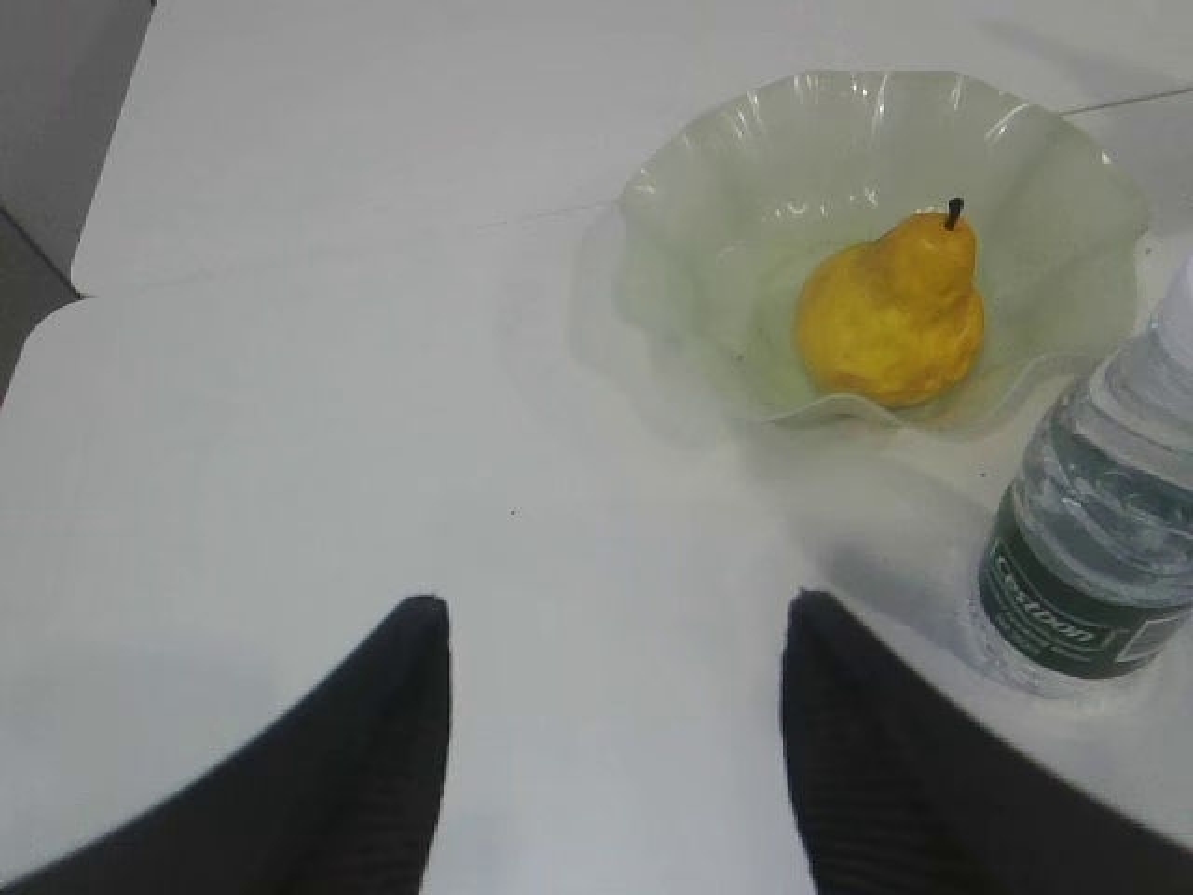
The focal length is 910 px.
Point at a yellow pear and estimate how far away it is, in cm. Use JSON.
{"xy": [888, 330], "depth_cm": 35.1}
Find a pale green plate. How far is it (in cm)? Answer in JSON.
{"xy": [817, 159], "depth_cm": 46.4}
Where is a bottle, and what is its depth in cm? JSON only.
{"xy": [1087, 558], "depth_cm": 24.4}
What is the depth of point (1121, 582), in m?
0.242
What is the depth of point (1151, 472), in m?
0.222
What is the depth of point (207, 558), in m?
0.400
